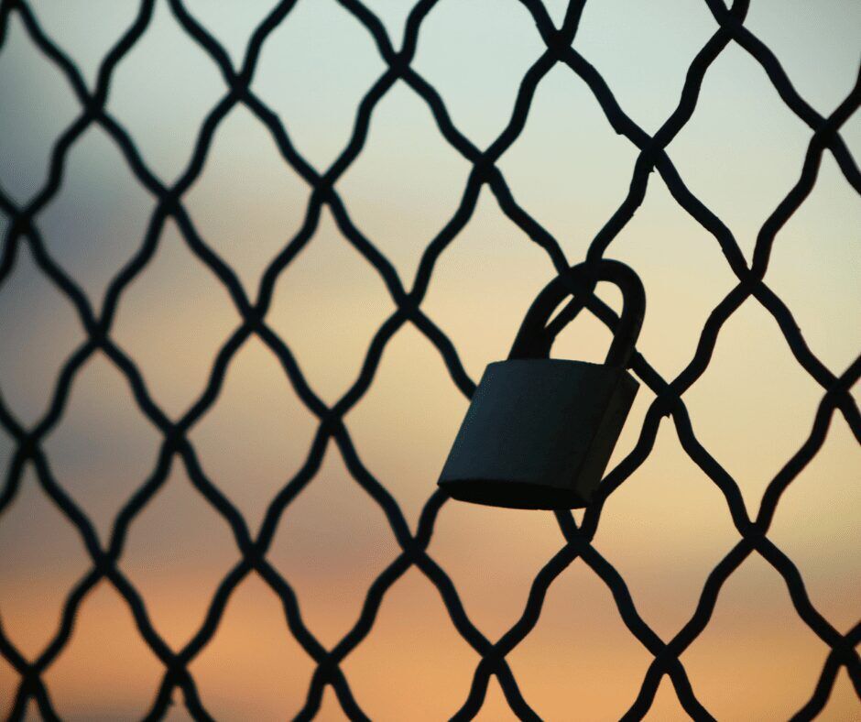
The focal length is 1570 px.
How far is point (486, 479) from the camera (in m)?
0.371
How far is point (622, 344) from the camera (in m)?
0.398
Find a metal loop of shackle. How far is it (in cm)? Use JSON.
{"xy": [580, 284], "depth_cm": 43.1}
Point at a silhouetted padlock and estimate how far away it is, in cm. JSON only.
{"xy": [547, 409], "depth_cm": 37.9}
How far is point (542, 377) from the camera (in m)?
0.384
